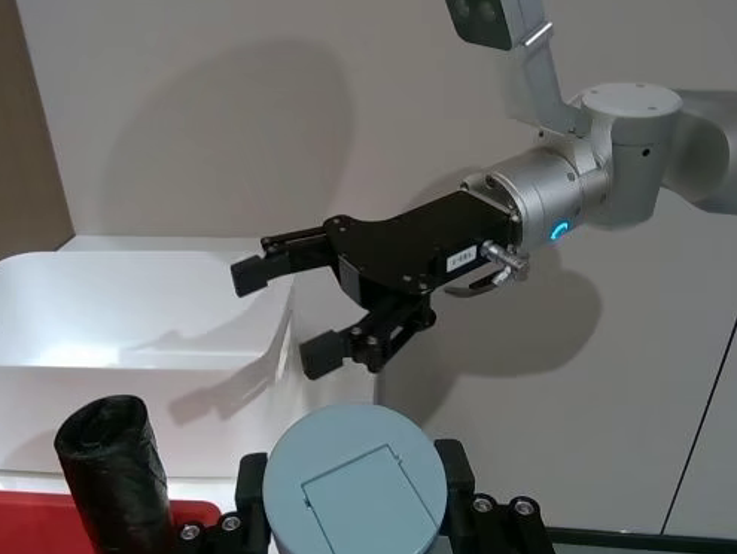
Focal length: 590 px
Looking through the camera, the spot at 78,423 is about 274 millimetres away.
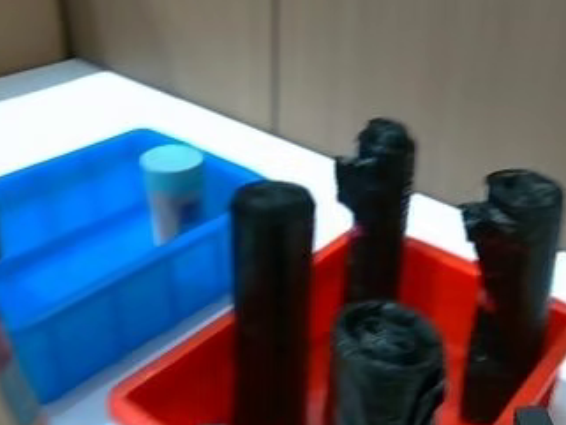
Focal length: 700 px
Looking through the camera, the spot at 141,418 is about 348 millimetres away.
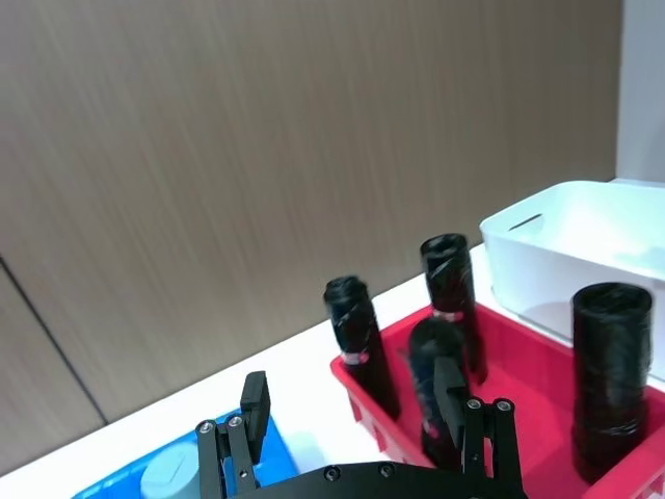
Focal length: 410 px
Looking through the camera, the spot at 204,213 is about 503 millimetres away.
